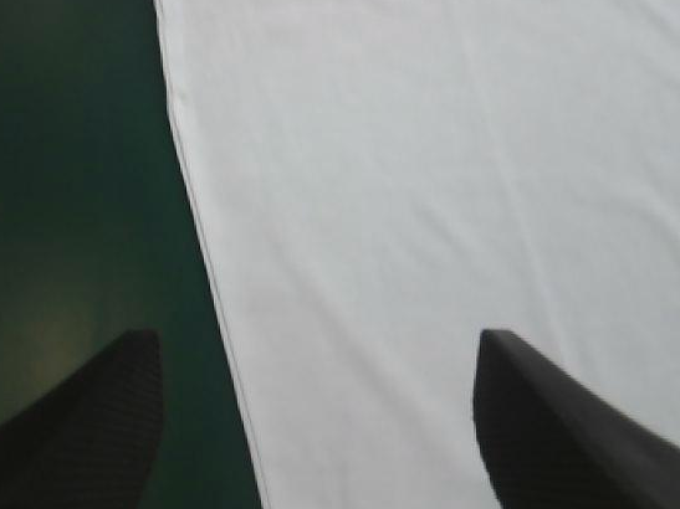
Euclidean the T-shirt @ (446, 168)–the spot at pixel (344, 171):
5.6cm
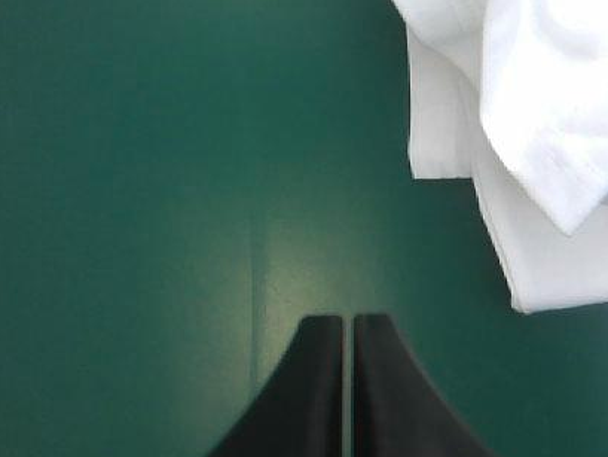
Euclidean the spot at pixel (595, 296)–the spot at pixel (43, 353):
26.6cm
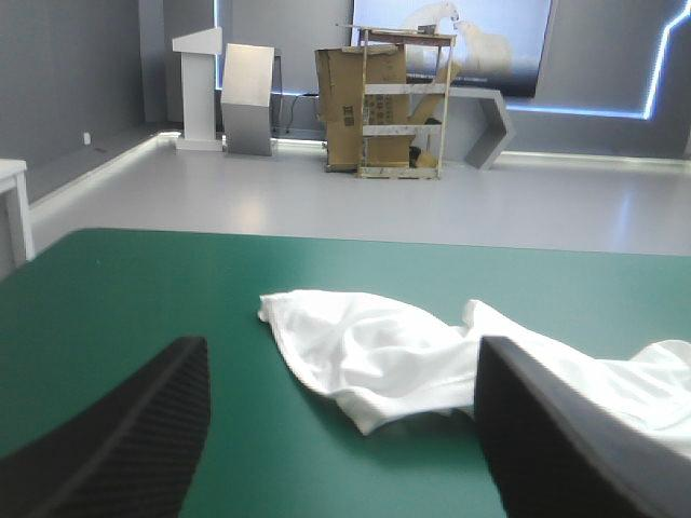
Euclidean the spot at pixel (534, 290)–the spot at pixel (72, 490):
60.3cm
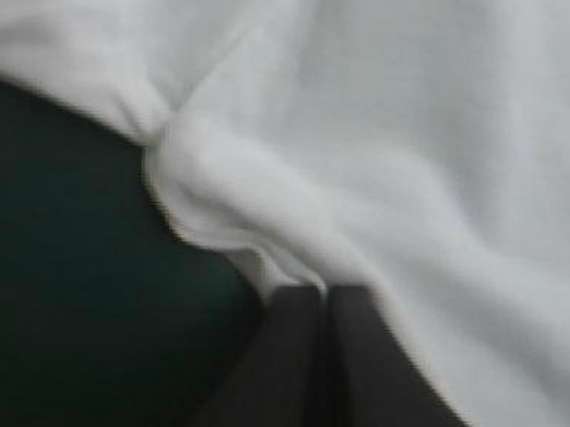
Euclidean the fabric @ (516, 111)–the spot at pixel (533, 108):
0.4cm
